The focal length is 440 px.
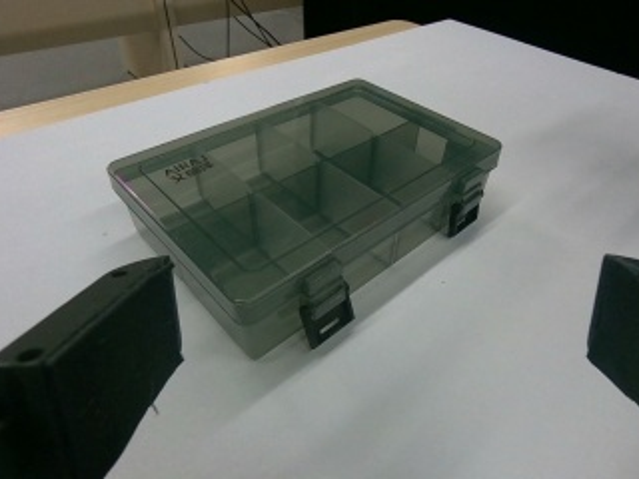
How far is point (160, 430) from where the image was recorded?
0.700ft

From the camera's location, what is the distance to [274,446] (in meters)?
0.19

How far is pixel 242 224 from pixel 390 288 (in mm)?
97

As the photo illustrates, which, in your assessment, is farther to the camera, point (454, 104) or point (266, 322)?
point (454, 104)

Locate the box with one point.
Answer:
[312,204]

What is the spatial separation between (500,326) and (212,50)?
1.81m

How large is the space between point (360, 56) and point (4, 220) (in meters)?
0.42

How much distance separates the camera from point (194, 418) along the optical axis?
0.21 metres

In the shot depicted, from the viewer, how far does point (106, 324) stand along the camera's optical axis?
0.228ft

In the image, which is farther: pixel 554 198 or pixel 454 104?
pixel 454 104

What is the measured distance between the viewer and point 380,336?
22.4 centimetres

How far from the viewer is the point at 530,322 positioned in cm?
21.0

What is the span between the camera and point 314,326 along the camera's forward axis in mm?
219

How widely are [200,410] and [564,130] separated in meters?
0.32

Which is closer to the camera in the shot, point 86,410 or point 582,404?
point 86,410

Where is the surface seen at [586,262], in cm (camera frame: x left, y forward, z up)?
(-14.8, 23.0, -1.3)

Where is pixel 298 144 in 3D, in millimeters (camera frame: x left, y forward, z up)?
(15, 326, 71)

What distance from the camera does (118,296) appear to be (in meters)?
0.07
